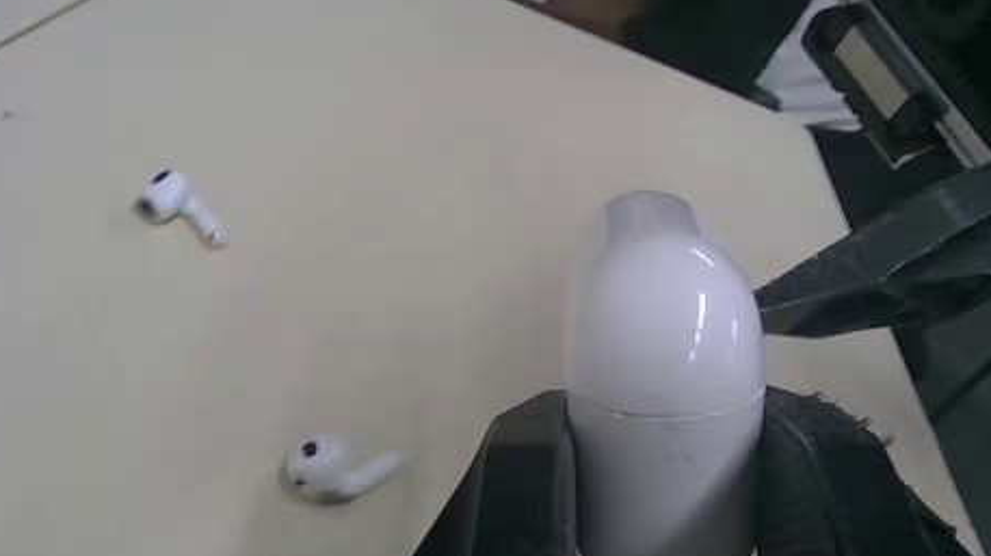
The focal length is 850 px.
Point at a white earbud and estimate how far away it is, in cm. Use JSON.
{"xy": [167, 200], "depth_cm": 26.7}
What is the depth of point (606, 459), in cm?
8.3
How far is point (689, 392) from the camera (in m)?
0.08
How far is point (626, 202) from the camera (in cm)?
10.4
